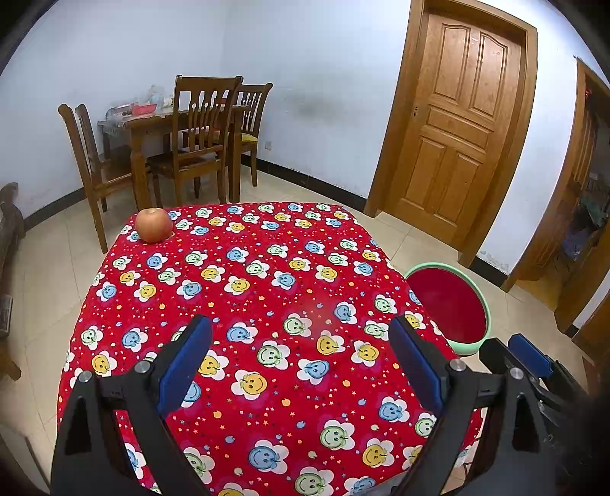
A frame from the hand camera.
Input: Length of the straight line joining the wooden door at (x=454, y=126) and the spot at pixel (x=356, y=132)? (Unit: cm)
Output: 78.0 cm
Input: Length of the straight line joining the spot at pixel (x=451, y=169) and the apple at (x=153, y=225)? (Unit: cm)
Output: 187.9 cm
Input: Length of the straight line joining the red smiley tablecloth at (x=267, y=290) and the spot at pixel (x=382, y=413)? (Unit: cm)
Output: 22.9 cm
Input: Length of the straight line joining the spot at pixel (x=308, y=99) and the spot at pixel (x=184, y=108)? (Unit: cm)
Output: 112.4 cm
